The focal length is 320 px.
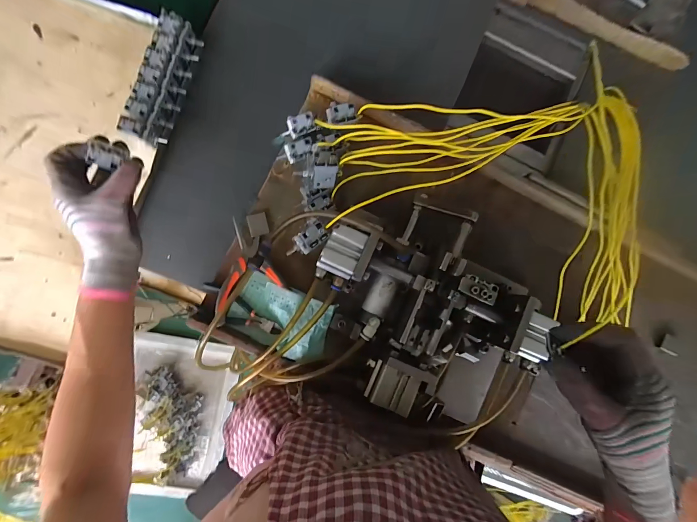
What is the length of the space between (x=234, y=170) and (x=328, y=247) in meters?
0.236

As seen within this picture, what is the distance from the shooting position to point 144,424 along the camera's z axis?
1.054 m

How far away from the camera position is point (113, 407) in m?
0.316

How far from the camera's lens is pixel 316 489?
0.232 m

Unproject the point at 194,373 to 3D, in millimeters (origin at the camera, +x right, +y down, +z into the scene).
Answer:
(-535, 389, 1115)

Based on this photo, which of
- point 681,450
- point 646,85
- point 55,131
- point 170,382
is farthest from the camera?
point 170,382

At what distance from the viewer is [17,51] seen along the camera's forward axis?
460mm

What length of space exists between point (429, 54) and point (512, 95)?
18.4cm

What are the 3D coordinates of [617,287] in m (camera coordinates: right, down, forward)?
(0.336, 0.033, 0.401)

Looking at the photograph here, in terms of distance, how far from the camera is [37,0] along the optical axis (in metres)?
0.463

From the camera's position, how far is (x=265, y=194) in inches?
18.58

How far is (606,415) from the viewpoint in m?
0.258

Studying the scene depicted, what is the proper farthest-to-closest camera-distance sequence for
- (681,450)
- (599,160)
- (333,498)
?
(681,450)
(599,160)
(333,498)

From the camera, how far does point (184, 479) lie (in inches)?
41.61

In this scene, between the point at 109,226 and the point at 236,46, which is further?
the point at 236,46

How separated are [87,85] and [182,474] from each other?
1.136 metres

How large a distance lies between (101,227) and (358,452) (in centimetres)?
34.6

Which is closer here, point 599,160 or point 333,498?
point 333,498

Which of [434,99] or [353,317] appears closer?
[353,317]

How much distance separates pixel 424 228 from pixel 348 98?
222 mm

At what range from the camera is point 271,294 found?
1.492 ft

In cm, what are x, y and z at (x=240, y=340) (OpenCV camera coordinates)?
(-14.6, 10.7, 43.2)

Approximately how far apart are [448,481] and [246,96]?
569mm
